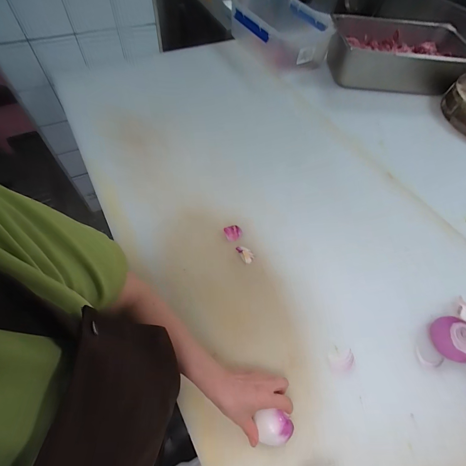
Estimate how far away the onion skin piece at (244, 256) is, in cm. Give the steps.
Edges: (237, 246), (249, 263)
Physical size ≈ 4.9 cm
Size in the image = sqrt((249 - 237)^2 + (263 - 246)^2) = 21 px
Focal length ≈ 260 px
Depth = focal length * physical size / size in the image = 260 * 4.9 / 21 = 60.7 cm
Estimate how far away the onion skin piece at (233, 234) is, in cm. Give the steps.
Edges: (223, 232), (241, 232)
Physical size ≈ 4.4 cm
Size in the image = 241 - 223 = 18 px
Depth = focal length * physical size / size in the image = 260 * 4.4 / 18 = 63.6 cm
